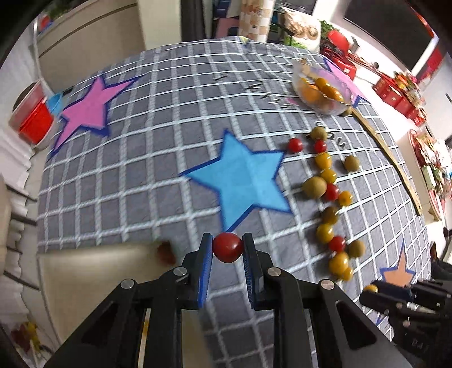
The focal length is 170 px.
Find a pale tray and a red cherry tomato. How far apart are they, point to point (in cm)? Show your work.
Pale tray: at (93, 271), depth ≈ 14.2 cm
Red cherry tomato: at (228, 247), depth ≈ 11.0 cm
Offset in the image plane ≈ 16.6 cm
Depth offset = 14.2 − 11.0 = 3.2 cm
Total distance = √(offset in the image plane² + depth offset²) = √(16.6² + 3.2²) = 16.9 cm
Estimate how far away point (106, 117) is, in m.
0.22
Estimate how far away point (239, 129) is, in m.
0.22
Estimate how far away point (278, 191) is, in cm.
19.8
